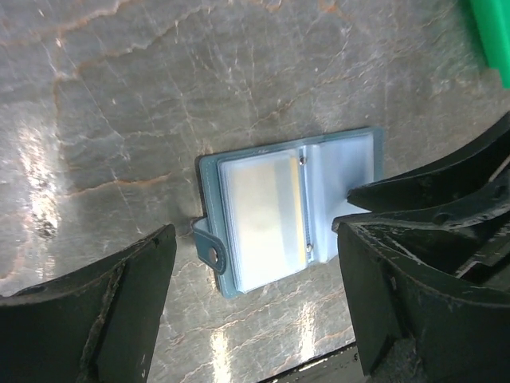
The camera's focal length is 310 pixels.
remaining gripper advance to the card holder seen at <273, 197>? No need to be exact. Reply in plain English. Roughly 6 centimetres.
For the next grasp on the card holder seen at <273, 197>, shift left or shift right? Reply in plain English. Going by the photo, right.
